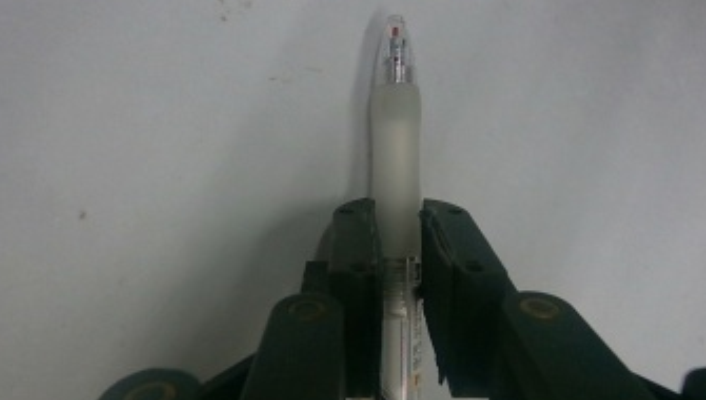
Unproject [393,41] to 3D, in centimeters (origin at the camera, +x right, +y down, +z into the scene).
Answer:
(0.9, -3.7, 10.7)

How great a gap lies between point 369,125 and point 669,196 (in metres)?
0.119

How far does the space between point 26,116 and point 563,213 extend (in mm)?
136

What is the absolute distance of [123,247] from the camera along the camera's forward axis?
0.303 ft

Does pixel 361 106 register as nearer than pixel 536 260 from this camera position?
Yes

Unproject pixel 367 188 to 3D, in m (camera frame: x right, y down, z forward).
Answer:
(0.003, -0.002, 0.094)

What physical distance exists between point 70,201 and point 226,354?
0.045m

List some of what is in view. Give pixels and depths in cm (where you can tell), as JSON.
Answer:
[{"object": "white sheet", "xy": [123, 118], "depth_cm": 9.2}, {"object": "clear pen", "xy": [395, 140]}]

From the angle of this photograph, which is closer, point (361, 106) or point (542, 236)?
point (361, 106)

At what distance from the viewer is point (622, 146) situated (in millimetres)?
145

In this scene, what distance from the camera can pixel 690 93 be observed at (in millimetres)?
156

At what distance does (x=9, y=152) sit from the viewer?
85mm

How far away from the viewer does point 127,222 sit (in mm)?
93

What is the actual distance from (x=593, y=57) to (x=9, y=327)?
162mm

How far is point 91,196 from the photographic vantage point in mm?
90

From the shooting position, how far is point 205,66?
0.097m

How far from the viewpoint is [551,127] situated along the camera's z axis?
0.134m

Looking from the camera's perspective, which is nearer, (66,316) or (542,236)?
(66,316)
